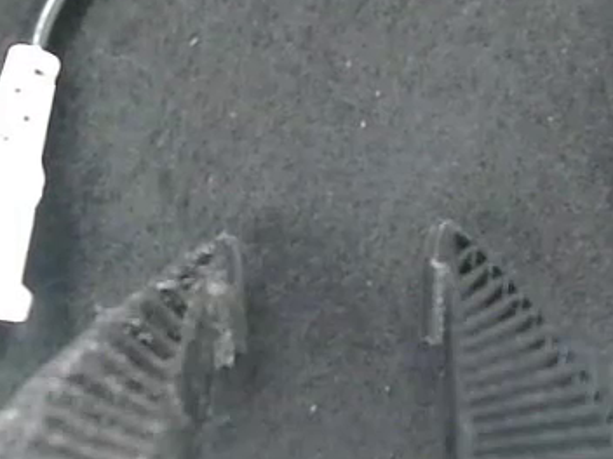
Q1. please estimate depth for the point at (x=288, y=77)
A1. 12.8 cm.

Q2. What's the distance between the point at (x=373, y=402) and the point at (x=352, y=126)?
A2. 4.8 cm.

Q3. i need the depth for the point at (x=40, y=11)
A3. 11.8 cm.

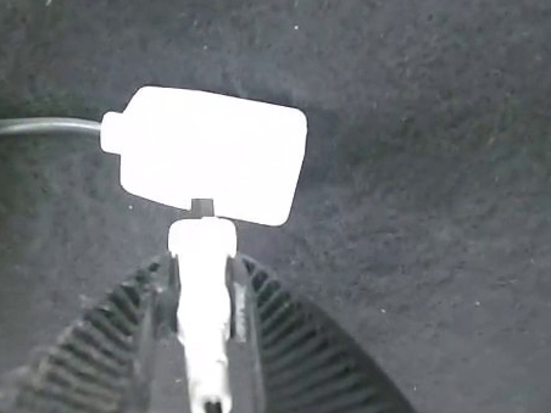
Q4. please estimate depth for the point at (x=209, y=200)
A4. 14.1 cm.

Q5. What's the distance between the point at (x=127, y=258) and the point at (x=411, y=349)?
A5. 10.9 cm.

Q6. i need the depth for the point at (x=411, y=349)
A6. 21.1 cm.

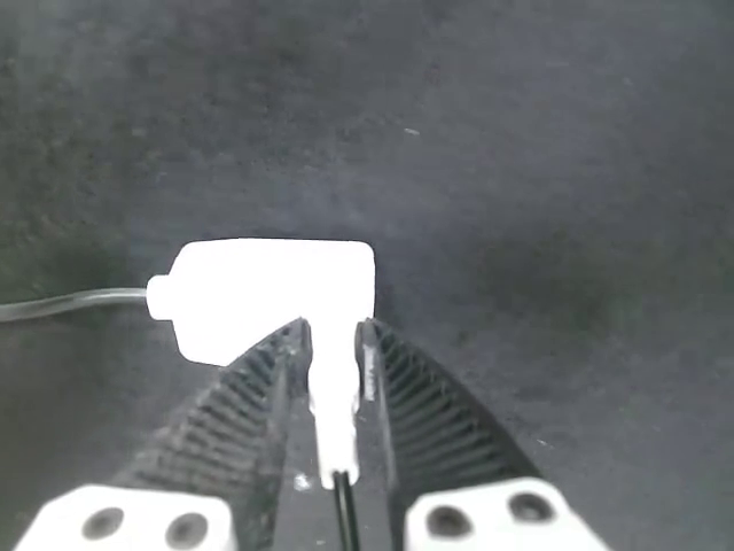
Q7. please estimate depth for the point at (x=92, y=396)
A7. 16.5 cm.

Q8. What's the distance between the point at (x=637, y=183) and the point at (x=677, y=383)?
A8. 6.5 cm.

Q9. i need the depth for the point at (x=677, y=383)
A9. 15.1 cm.

